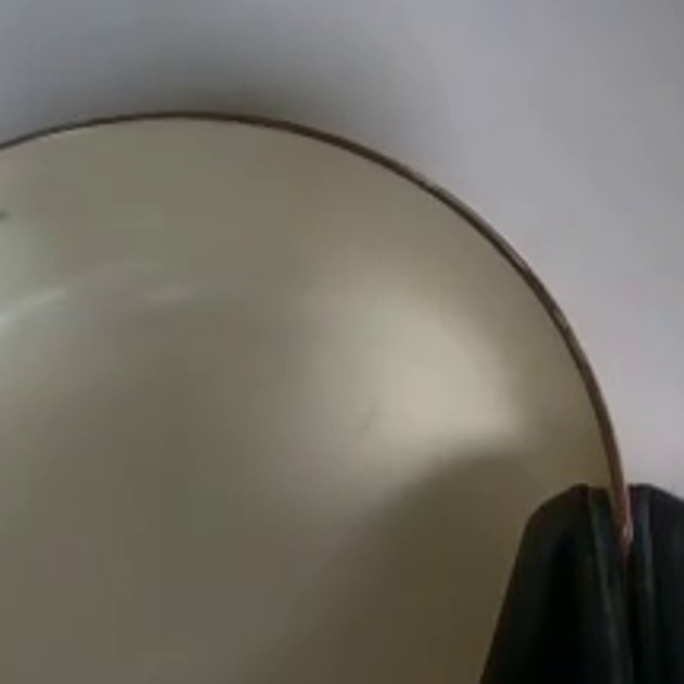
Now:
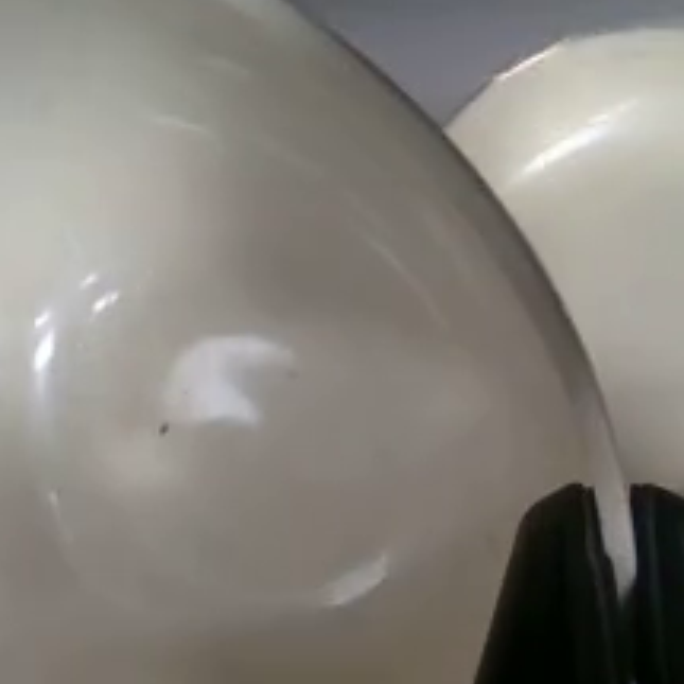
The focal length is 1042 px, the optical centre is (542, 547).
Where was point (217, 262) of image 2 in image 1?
out of view
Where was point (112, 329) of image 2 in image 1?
out of view
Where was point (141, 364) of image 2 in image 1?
out of view
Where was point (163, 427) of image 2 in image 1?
out of view
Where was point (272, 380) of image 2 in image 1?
out of view
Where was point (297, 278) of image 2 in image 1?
out of view
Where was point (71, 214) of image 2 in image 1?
out of view
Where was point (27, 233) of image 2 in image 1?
out of view
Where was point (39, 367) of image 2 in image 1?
out of view
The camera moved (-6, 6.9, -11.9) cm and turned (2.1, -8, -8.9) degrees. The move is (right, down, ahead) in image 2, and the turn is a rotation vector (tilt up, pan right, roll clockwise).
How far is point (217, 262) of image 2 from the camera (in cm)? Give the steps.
Match in image 1: out of view, so can't triangulate
Estimated depth ≈ 17.5 cm
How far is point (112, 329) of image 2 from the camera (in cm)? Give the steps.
Match in image 1: out of view, so can't triangulate
Estimated depth ≈ 18.5 cm
